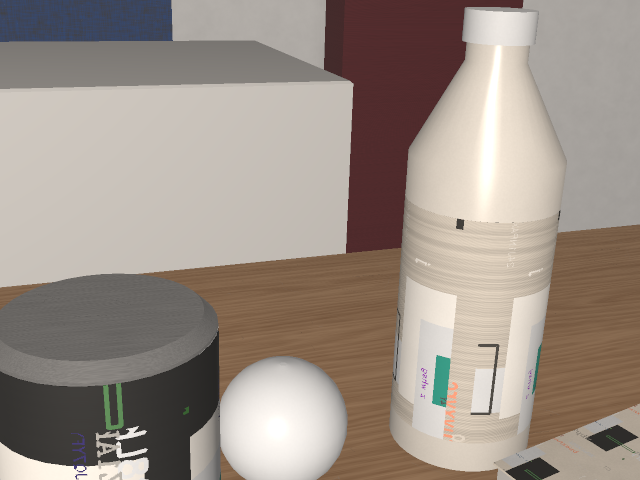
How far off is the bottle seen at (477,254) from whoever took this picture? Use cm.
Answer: 32.7 cm
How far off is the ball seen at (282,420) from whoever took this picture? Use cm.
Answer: 31.8 cm
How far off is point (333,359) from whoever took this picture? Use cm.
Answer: 45.9 cm
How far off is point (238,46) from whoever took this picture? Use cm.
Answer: 159.4 cm
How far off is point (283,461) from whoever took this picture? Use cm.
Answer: 31.9 cm
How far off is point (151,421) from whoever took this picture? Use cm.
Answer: 20.9 cm
